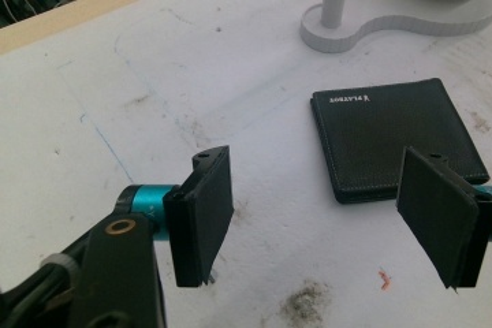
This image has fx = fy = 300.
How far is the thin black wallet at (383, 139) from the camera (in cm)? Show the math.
Actual span ≈ 11.2 cm
Edge pixels: (324, 150), (463, 126)
Span in pixels = √((463 - 324)² + (150 - 126)²) = 141 px
Depth = focal length · actual span / span in pixels = 300 · 11.2 / 141 = 23.8 cm
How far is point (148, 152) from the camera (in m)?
0.233
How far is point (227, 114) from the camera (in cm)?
25.2
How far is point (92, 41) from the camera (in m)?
0.290
